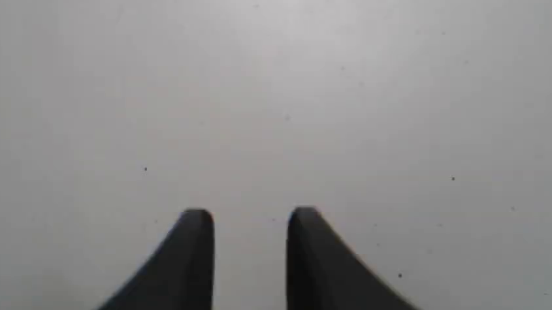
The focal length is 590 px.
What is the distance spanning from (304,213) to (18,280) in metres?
0.110

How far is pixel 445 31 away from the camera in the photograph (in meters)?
0.201

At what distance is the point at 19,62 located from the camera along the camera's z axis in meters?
0.179

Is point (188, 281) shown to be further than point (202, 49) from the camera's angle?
No

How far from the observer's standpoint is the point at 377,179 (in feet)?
0.643

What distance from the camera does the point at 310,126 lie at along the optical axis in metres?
0.194

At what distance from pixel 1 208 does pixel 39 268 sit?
2.2 cm

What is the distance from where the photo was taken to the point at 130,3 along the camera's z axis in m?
0.185

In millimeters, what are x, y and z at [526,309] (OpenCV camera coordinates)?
(84, 51, 208)

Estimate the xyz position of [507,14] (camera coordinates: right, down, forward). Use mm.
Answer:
(79, -49, 204)

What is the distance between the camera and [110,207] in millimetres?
185

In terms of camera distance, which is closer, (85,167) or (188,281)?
(188,281)

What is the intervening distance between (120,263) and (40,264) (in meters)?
0.024

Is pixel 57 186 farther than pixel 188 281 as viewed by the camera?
Yes

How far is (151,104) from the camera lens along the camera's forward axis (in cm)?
18.6

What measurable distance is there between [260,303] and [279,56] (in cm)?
8.0

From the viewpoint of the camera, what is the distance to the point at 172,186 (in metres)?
0.188

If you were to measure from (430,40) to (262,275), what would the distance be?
96 mm

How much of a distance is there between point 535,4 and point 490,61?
0.026 m

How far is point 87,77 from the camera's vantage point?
0.183 meters

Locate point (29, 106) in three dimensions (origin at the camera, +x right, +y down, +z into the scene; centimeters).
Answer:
(-7.7, -1.5, 18.0)
